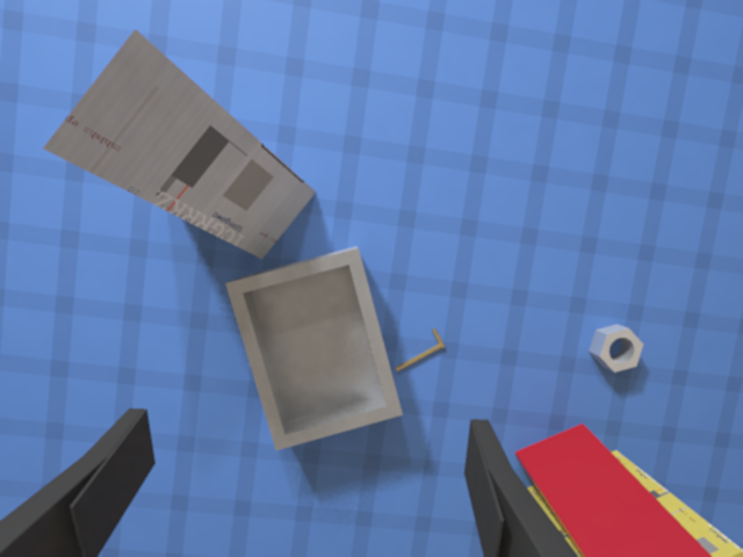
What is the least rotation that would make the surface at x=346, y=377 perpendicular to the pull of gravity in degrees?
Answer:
roughly 0 deg
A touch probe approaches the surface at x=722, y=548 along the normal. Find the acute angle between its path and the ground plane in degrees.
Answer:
roughly 0 deg
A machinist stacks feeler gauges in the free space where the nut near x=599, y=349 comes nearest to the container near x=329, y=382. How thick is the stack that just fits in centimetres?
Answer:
roughly 13 centimeters
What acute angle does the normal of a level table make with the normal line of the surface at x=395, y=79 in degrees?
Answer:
roughly 0 deg
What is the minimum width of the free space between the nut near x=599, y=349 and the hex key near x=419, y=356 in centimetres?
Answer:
roughly 10 centimeters
